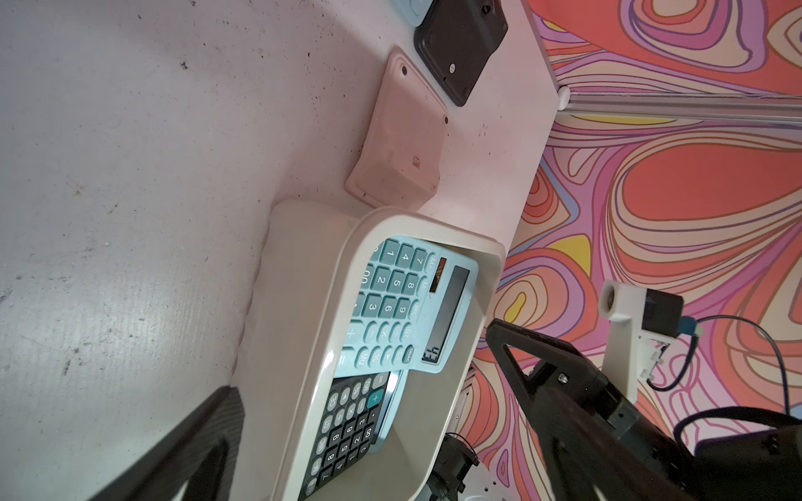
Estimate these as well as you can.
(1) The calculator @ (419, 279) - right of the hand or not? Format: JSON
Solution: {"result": true}
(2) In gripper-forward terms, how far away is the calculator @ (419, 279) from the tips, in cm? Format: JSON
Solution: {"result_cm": 15.4}
